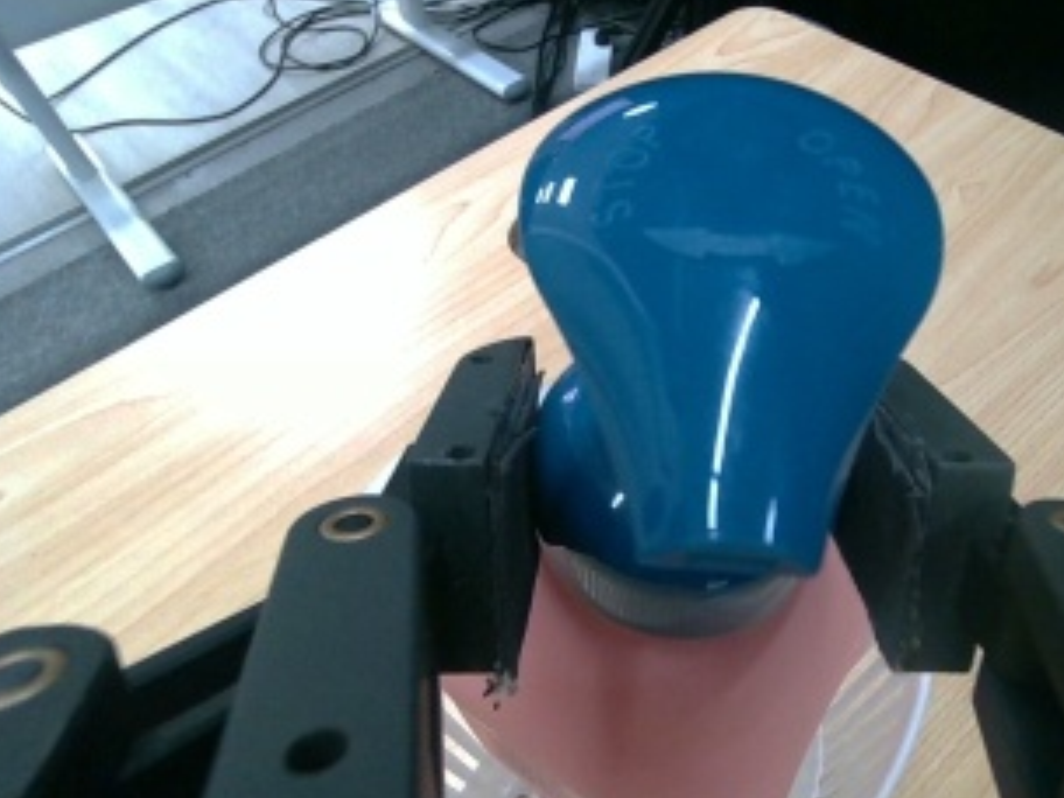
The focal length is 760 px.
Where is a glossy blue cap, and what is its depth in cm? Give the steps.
Location: (736, 232)
Edge pixels: (729, 75), (729, 575)
Apparent span = 575 - 75 = 500 px
Physical span ≈ 5.3 cm
Depth = focal length × physical span / apparent span = 760 × 5.3 / 500 = 8.1 cm
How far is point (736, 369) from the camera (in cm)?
7.2
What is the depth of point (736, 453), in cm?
7.1
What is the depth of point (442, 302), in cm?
35.6
